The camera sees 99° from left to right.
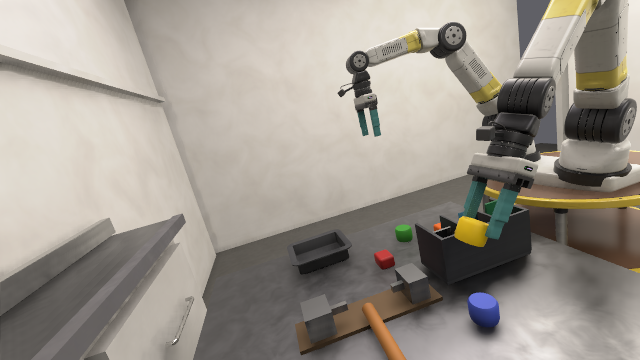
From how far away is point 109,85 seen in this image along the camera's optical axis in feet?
5.746

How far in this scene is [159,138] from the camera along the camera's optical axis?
251.6cm

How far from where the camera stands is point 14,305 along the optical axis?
794 mm

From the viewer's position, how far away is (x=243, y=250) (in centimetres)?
319.9

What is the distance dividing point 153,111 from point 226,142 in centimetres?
77.0

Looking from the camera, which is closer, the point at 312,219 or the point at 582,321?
the point at 582,321

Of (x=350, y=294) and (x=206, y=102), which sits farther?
(x=206, y=102)

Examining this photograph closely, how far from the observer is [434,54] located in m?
1.059

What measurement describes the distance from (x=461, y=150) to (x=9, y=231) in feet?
13.701

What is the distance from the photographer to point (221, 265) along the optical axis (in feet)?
9.709

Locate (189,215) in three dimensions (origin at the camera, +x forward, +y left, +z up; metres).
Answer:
(2.725, 1.294, -0.352)

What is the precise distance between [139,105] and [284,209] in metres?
1.825

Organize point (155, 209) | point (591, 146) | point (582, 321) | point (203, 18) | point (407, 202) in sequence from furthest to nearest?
point (407, 202), point (203, 18), point (155, 209), point (591, 146), point (582, 321)

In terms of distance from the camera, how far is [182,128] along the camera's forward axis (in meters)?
2.990

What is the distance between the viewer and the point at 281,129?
3216mm

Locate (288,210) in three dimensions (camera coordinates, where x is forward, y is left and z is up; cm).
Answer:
(341.1, 39.1, -37.8)

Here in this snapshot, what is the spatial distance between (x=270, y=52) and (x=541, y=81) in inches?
117.72

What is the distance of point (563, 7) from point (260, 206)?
311.1 centimetres

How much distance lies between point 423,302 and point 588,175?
0.614 m

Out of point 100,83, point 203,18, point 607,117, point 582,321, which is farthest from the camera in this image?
point 203,18

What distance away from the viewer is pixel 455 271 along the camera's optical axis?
0.702 meters

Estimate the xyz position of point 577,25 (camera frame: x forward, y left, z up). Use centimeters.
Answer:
(50.3, -47.1, 28.2)

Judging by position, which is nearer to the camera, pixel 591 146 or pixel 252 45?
pixel 591 146
